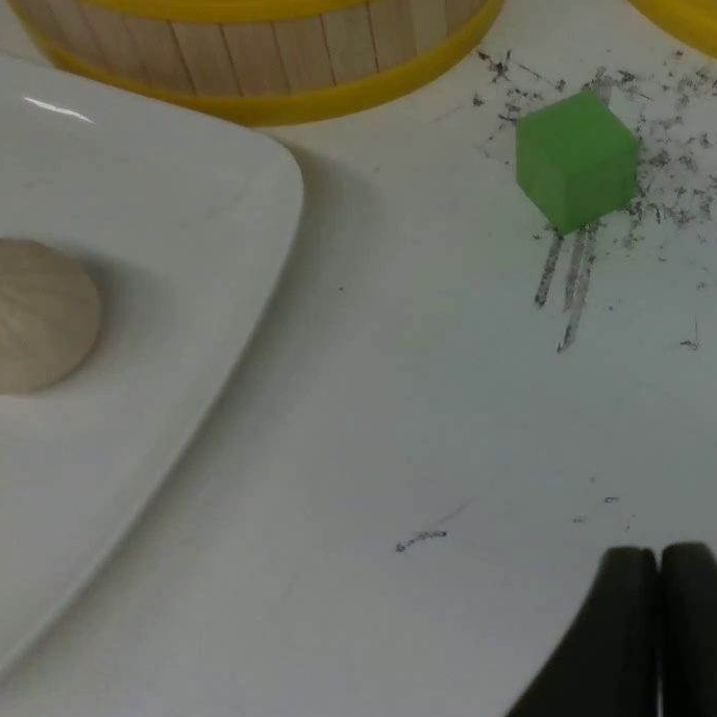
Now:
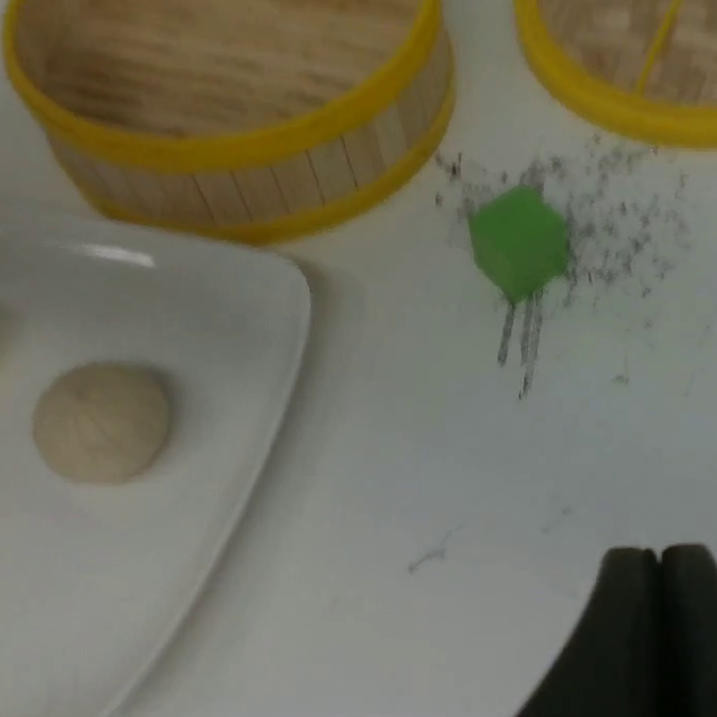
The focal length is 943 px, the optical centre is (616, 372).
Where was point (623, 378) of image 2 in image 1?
[691, 345]
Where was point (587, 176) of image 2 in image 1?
[663, 97]
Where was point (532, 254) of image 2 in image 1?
[593, 174]
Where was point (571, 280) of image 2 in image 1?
[635, 217]
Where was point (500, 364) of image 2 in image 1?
[537, 306]
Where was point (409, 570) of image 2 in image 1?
[393, 559]
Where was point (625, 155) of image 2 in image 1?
[712, 78]
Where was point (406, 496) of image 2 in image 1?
[400, 461]
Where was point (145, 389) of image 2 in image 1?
[71, 277]
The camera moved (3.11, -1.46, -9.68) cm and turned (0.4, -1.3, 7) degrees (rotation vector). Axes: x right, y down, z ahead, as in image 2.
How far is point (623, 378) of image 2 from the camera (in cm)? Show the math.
Match in image 1: (691, 345)
Lens distortion: small
Corrected for the turn = (691, 345) rotated by (-0.4, 1.3, -7) degrees = (709, 341)
Parallax in x = 709 − 623 = 86 px
Pixels from centre = 709 − 616 = 93 px
Depth = (focal length × move right − pixels from centre × move ahead) / parallax = (943 × 3.11 − 93 × (-9.68)) / 86 = (2932.73 − (-900.24)) / 86 = 3832.97 / 86 = 44.6 cm
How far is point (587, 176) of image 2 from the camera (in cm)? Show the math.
Match in image 1: (663, 97)
Lens distortion: small
Corrected for the turn = (663, 97) rotated by (-0.4, 1.3, -7) degrees = (651, 99)
Parallax in y = 99 − 176 = -77 px
Pixels from centre = 99 − 372 = -273 px
Depth = (focal length × move down − pixels from centre × move ahead) / parallax = (943 × (-1.46) − (-273) × (-9.68)) / (-77) = (-1376.78 − 2642.64) / (-77) = -4019.42 / (-77) = 52.2 cm
